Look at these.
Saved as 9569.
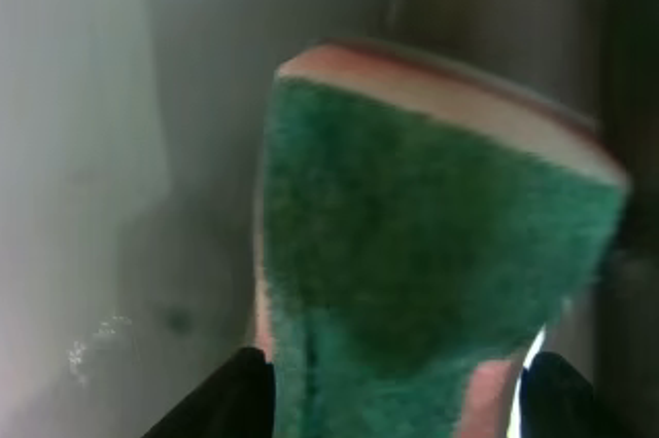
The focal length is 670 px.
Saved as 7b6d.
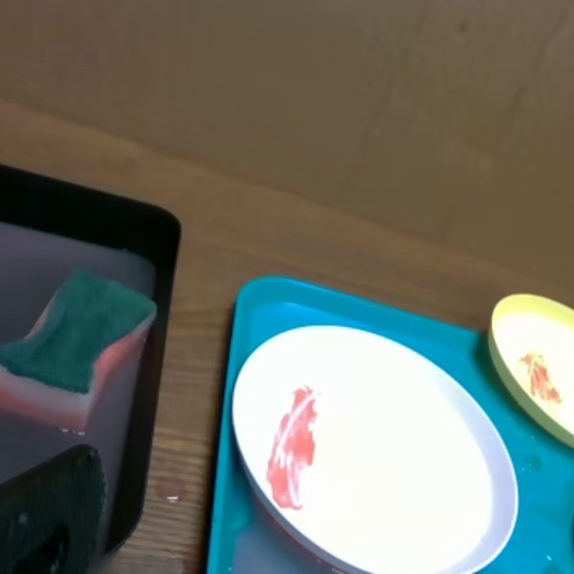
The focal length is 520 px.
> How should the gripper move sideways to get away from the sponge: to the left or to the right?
right
